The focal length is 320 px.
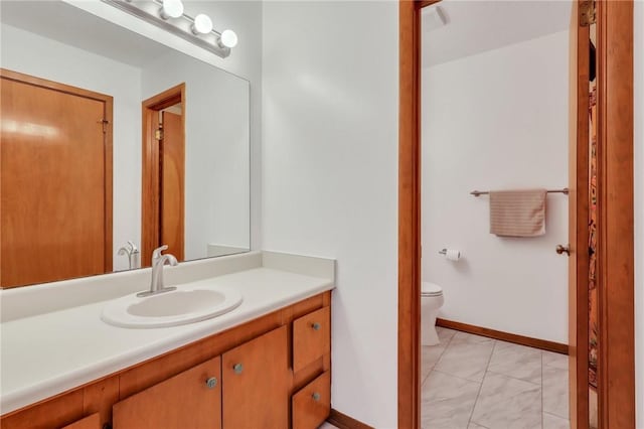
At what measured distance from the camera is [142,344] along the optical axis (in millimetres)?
829

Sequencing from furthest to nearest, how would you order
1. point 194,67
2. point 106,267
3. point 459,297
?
point 459,297 → point 194,67 → point 106,267

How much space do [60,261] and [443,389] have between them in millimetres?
2040

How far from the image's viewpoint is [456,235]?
2.79 metres

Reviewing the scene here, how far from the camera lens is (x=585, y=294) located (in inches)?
46.4

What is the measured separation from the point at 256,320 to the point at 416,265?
706 millimetres

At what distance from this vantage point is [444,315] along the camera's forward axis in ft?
9.47

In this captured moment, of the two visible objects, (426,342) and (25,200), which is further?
(426,342)

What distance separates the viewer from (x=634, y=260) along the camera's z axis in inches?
36.0

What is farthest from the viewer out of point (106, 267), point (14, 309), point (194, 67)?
point (194, 67)

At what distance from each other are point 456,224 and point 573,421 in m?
1.66

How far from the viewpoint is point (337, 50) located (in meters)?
1.58

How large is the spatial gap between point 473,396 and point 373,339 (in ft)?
2.81

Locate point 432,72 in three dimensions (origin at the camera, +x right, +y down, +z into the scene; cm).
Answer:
(101, -130, 291)

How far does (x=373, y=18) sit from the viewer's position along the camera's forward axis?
4.80ft

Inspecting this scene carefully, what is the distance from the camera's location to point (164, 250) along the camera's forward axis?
1.46 metres

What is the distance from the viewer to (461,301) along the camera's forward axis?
2791 mm

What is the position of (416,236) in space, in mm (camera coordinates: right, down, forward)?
(409, 94, 1384)

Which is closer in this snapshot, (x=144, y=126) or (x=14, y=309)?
(x=14, y=309)

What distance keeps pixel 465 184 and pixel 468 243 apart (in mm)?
504

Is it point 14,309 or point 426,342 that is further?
point 426,342

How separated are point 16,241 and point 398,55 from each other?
5.28ft

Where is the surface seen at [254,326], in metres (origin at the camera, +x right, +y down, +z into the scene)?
(-0.25, 0.42, 1.18)
